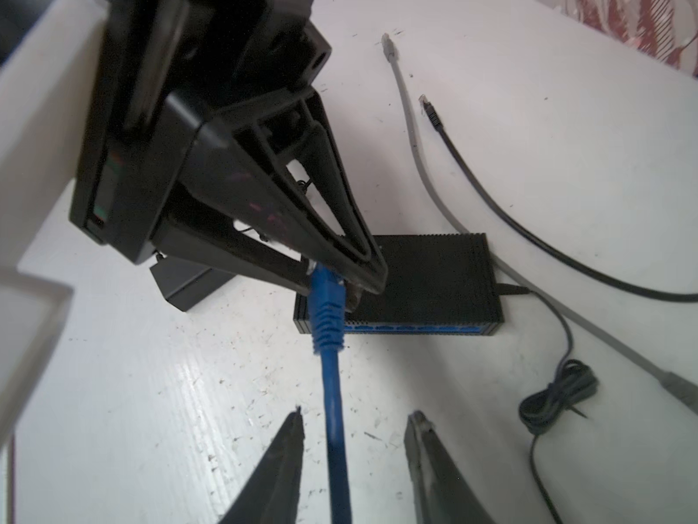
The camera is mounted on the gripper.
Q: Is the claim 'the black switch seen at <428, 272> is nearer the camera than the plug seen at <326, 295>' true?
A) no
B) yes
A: A
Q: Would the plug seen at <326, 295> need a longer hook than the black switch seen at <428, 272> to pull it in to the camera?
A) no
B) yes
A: A
